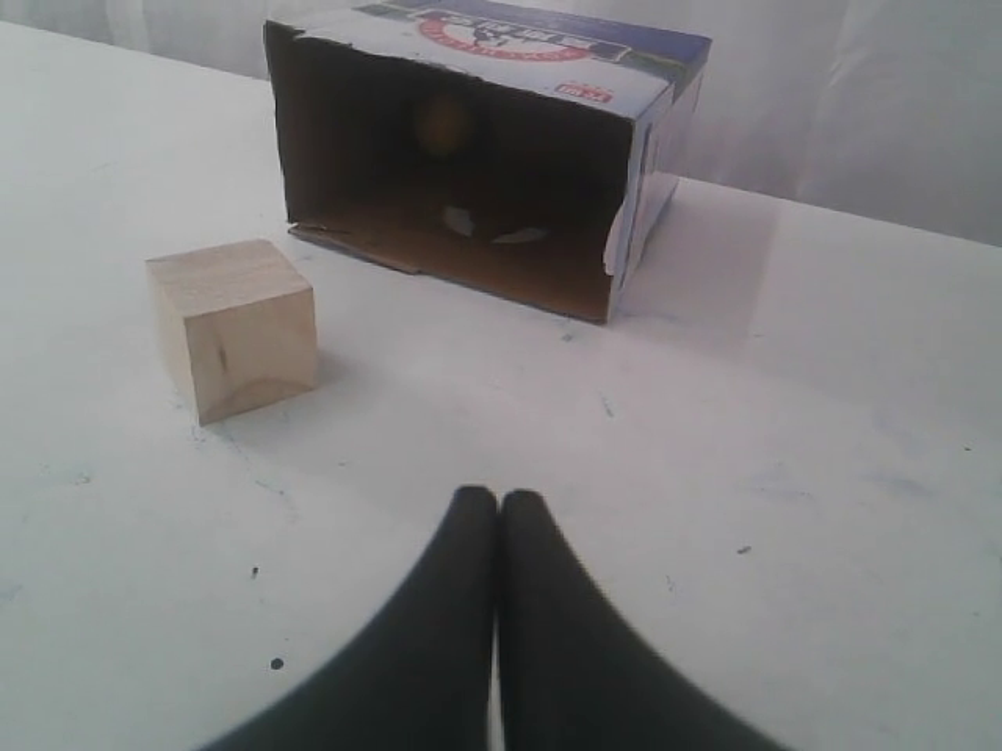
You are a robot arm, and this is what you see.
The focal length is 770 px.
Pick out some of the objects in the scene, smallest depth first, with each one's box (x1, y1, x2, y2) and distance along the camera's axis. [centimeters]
wooden cube: [147, 241, 318, 424], 35.7 cm
open cardboard box: [266, 0, 709, 322], 64.5 cm

